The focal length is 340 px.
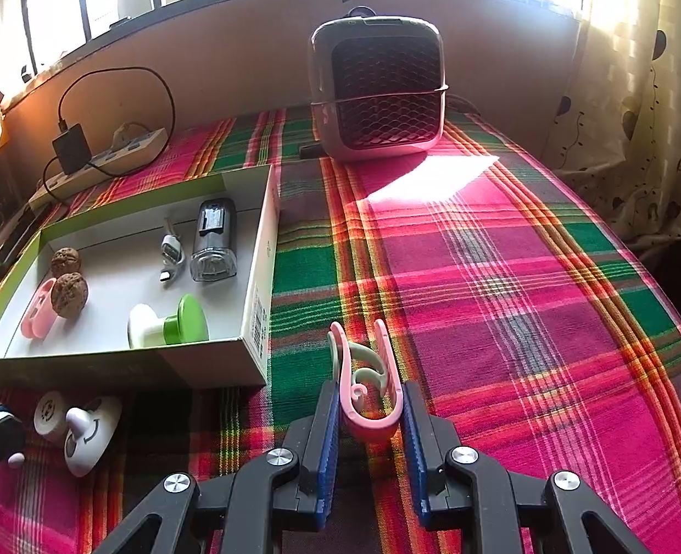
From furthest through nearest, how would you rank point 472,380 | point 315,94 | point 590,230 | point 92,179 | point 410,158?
point 92,179
point 410,158
point 315,94
point 590,230
point 472,380

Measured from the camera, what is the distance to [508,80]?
0.446m

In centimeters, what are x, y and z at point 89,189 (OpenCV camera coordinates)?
(-35.1, -13.0, 36.5)

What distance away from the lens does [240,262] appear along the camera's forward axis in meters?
0.203

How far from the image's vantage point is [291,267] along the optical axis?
0.646 ft

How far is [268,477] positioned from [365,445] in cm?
6.1

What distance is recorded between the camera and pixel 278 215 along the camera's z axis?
0.233 meters

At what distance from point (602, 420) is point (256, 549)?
0.149 m

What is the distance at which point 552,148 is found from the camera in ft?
1.707

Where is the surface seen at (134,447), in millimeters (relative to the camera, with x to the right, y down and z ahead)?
(-99, 76, 122)

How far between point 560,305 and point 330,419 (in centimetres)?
14.4

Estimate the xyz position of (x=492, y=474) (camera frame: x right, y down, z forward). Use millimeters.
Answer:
(35, 46, 64)

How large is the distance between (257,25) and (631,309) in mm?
535

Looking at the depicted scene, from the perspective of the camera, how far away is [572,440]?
0.106 meters

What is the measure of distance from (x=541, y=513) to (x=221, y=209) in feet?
0.732

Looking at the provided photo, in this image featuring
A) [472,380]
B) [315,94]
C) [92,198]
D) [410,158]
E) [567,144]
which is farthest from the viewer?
[567,144]

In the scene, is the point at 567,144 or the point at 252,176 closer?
the point at 252,176

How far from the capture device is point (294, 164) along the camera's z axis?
11.98 inches

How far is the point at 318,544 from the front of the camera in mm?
92

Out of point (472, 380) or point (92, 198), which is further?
point (92, 198)

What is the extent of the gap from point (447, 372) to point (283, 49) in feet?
1.576

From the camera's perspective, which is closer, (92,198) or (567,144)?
(92,198)

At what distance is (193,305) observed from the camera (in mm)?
144
